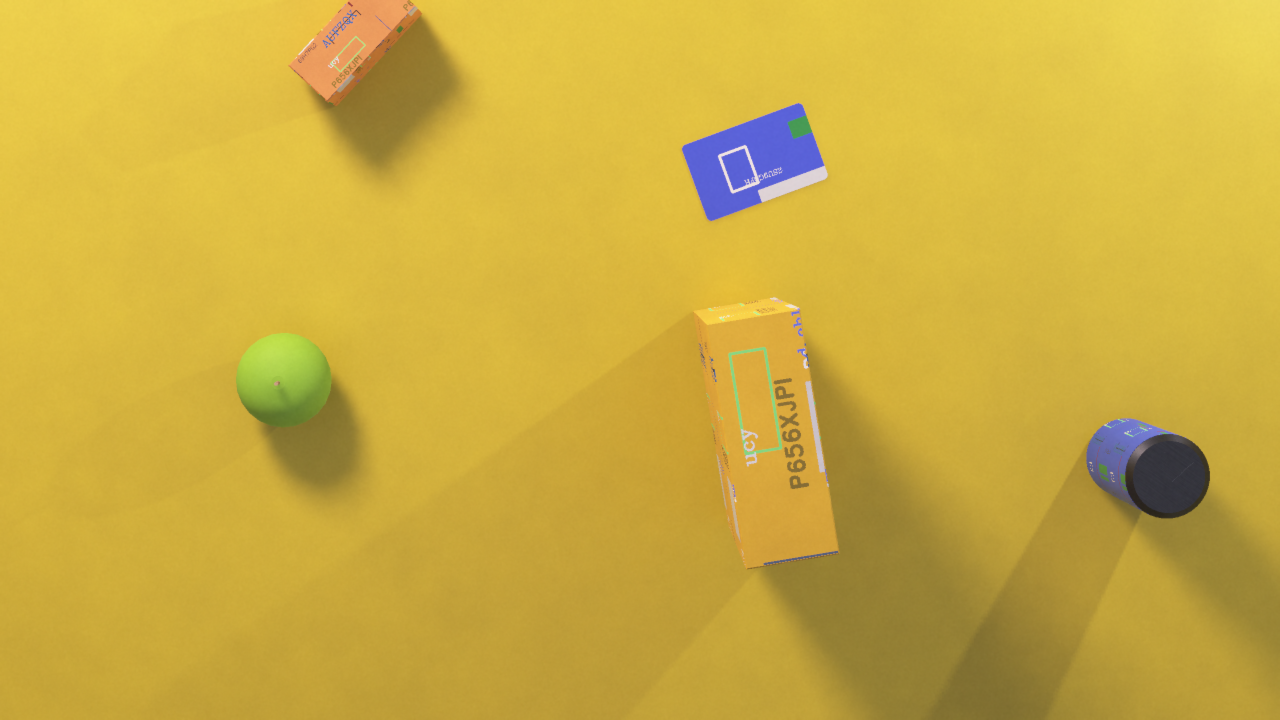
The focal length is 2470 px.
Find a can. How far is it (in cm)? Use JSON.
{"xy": [1148, 467], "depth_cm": 153.4}
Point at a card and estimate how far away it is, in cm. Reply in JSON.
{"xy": [754, 162], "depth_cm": 165.4}
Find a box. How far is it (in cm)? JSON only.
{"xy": [766, 432], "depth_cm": 144.4}
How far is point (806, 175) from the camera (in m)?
1.66
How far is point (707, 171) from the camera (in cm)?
165.4
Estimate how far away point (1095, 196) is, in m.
1.66
